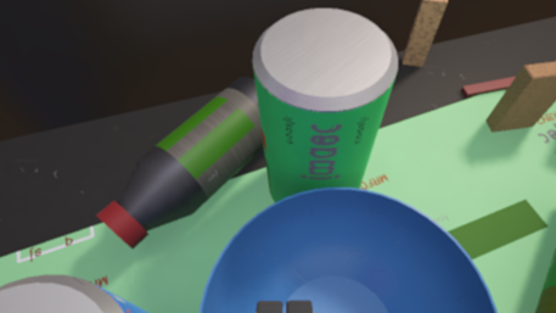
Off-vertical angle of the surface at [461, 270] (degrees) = 4
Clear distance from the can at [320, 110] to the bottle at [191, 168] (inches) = 0.3
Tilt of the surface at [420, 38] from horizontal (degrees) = 90
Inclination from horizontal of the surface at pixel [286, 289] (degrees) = 35
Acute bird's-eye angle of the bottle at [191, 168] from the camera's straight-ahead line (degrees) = 44
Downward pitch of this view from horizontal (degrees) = 55
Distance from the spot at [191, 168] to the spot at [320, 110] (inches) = 4.2
